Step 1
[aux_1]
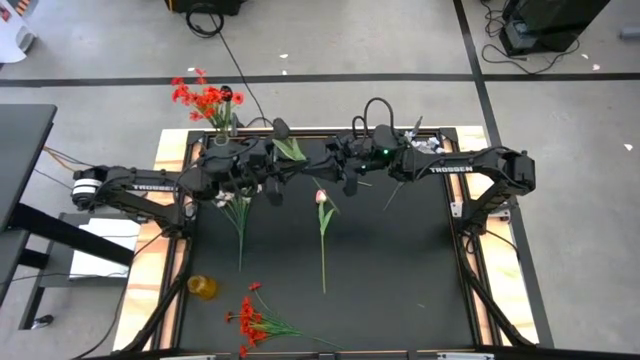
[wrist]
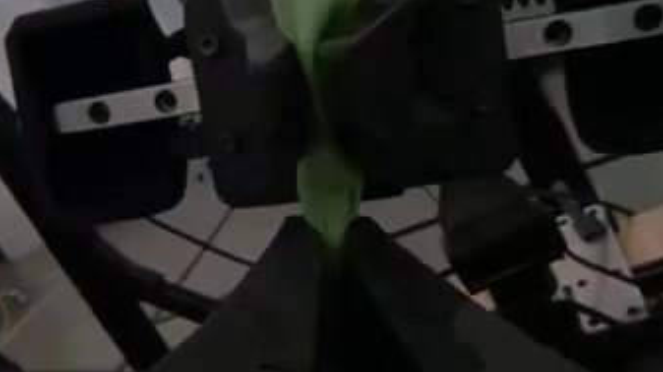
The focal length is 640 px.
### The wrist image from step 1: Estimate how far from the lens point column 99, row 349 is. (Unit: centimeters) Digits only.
342.8

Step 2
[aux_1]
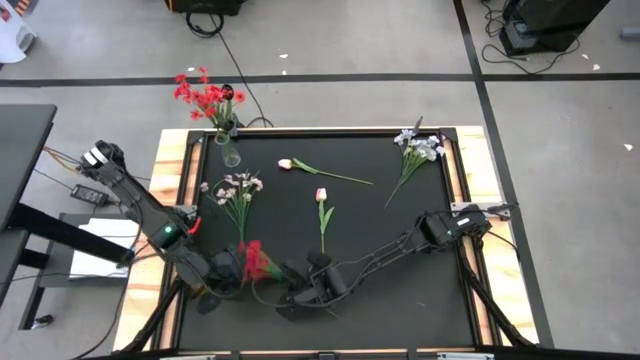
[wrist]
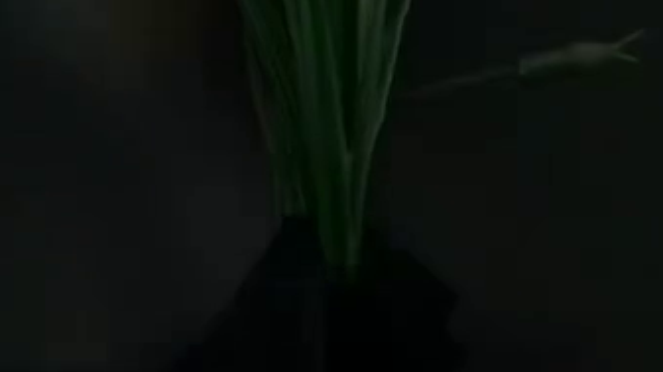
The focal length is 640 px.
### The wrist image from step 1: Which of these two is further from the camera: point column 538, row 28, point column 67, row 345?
point column 67, row 345

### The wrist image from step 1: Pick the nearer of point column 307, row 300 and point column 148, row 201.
point column 307, row 300

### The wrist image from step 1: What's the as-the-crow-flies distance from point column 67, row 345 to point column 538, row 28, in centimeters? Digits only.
403.2

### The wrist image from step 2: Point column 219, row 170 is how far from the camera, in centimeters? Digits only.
17.2

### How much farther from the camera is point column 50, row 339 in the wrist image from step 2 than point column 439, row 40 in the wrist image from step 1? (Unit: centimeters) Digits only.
2.4

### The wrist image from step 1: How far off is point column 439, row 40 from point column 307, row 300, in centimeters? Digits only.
8.5

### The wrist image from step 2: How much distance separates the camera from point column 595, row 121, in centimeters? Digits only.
17.2

